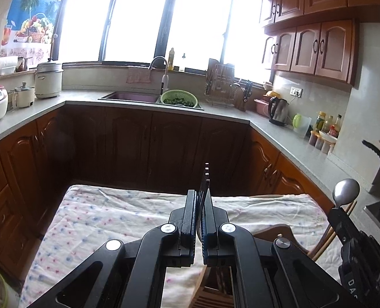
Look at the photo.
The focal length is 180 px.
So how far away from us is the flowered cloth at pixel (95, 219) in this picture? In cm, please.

34.3 centimetres

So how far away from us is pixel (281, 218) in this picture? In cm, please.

43.2 centimetres

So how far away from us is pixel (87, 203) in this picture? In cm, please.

37.9 centimetres

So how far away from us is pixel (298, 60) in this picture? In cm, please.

103.0 centimetres

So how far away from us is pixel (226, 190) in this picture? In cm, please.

152.4 centimetres

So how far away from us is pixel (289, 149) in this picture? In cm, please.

82.2 centimetres

